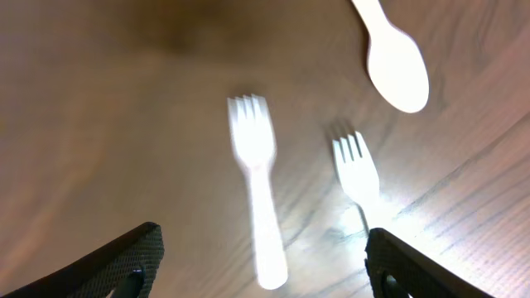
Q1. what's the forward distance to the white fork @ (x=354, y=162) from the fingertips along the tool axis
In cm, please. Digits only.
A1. 10.4

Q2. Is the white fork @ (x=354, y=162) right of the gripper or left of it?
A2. right

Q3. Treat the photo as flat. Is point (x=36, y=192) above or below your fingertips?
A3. above

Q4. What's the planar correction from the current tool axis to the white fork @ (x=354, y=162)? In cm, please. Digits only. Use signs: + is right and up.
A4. [6.6, -2.1]

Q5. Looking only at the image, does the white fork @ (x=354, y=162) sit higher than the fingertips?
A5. yes

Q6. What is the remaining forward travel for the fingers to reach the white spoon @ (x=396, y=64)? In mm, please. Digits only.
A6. 114

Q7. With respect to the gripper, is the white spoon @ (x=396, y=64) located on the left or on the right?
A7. right

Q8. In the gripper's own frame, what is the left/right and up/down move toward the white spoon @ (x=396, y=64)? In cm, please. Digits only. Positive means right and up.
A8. [8.9, 4.7]

